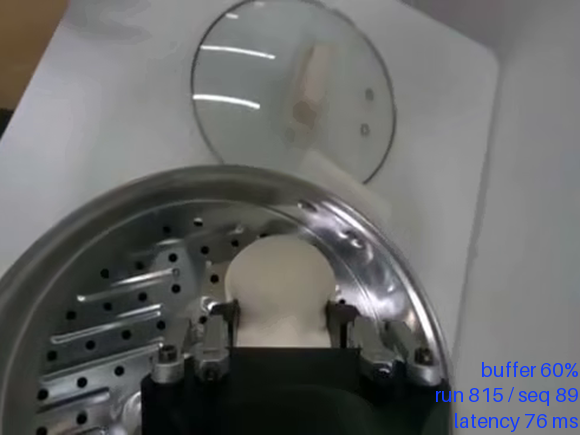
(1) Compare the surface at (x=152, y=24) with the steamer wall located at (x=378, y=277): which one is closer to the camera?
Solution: The steamer wall located at (x=378, y=277).
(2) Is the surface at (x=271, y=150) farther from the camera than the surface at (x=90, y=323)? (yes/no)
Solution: Yes.
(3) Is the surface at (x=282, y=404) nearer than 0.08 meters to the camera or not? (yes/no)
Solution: No.
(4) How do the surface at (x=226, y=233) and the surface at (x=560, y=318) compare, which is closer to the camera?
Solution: The surface at (x=226, y=233).
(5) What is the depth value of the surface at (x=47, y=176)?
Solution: 0.41 meters.
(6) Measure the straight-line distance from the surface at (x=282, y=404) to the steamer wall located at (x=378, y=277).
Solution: 0.17 meters.
